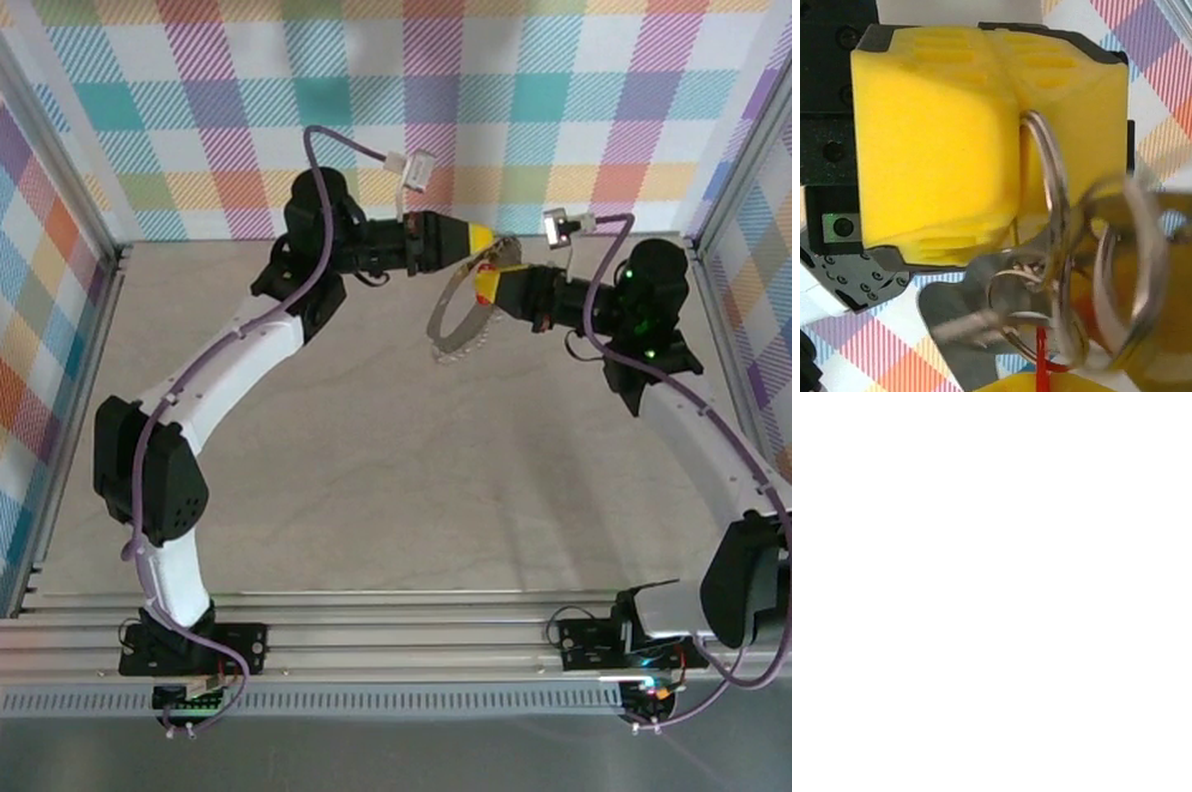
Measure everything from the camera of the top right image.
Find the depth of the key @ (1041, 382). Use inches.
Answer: 3.0 in.
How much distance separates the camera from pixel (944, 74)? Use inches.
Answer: 2.9 in.
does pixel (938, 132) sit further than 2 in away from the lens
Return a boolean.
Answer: True
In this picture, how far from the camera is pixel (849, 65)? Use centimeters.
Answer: 13.1 cm.
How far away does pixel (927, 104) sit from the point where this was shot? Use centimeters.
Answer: 7.1 cm.
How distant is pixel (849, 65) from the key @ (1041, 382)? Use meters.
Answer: 0.097 m.
